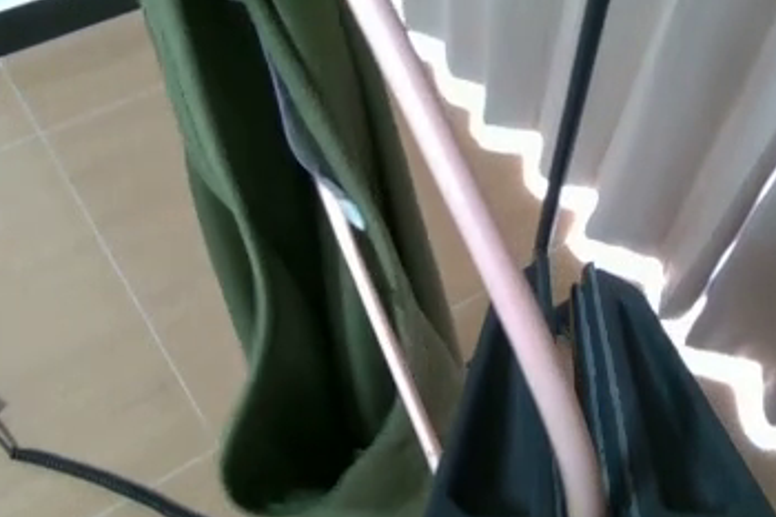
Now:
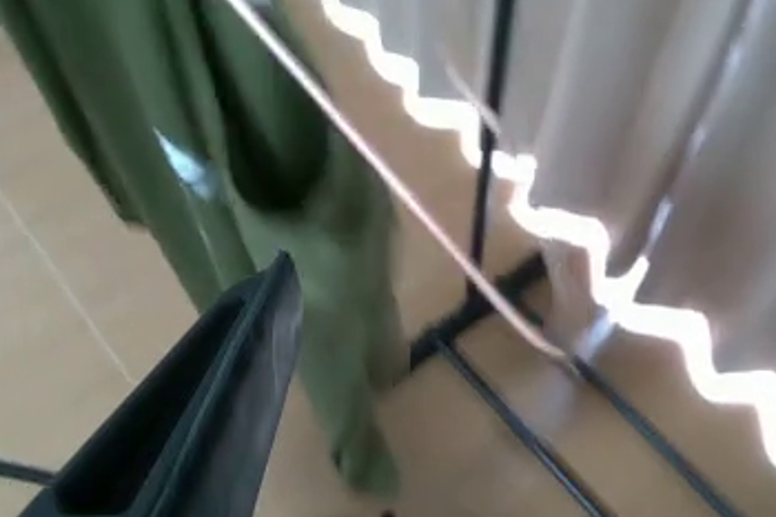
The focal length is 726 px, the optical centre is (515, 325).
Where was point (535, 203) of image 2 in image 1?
[593, 236]
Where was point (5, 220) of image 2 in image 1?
[78, 220]
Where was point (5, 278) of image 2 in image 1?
[74, 276]
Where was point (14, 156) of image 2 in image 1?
[91, 158]
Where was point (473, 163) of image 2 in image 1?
[535, 188]
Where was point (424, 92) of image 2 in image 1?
[490, 118]
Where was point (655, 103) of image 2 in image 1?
[726, 148]
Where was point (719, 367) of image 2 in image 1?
[771, 418]
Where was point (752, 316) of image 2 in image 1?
out of view
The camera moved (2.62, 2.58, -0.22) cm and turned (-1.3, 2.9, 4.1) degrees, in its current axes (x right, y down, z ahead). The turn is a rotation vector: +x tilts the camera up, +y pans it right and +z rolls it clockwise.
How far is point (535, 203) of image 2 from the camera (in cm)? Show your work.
Match in image 1: (593, 236)
Lens distortion: small
Corrected for the turn = (593, 236) rotated by (1.3, -2.9, -4.1) degrees = (549, 216)
Shift in x = 549 - 535 = 14 px
Pixels from centre = 549 - 515 = 34 px
Depth = (focal length · move right - pixels from centre · move ahead) / shift = (726 · 2.62 - 34 · (-0.22)) / 14 = (1902.12 - (-7.48)) / 14 = 1909.6 / 14 = 136.4 cm
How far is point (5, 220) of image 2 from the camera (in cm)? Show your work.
Match in image 1: (78, 220)
Lens distortion: too large to triangulate
Depth ≈ 126.5 cm
